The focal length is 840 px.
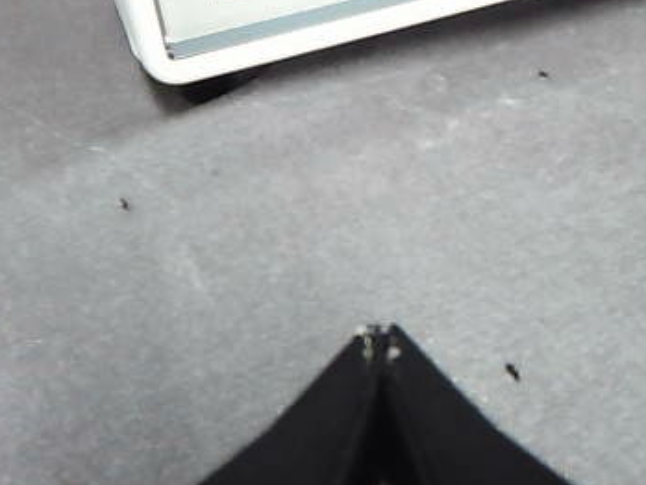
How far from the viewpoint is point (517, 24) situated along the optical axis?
0.993 ft

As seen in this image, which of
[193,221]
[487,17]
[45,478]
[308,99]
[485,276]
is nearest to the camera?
[45,478]

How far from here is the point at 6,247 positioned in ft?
0.814

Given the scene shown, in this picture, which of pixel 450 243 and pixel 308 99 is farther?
pixel 308 99

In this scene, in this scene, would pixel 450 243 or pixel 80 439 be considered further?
pixel 450 243

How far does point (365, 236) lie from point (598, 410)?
0.079 m

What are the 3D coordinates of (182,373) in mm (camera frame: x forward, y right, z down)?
(214, -35, 32)

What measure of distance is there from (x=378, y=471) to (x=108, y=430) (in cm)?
10.9

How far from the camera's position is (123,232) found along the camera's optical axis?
0.248m

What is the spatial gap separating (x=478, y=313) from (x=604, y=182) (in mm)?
64

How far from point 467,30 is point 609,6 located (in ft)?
0.184

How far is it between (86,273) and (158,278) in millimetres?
20

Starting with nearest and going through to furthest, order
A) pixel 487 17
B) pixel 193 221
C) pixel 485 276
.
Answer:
pixel 485 276, pixel 193 221, pixel 487 17

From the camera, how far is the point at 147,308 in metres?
0.229

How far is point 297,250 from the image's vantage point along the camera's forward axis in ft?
0.780

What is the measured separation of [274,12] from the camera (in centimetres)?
24.9

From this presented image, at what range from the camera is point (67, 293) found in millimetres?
235

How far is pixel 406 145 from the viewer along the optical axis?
264 mm

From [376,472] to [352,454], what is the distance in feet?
0.068

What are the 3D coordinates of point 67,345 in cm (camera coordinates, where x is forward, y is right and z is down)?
(22.3, -6.5, 2.6)

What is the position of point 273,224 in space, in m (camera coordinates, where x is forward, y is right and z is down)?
(0.245, -0.014, -0.005)

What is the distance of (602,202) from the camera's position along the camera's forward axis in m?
0.240
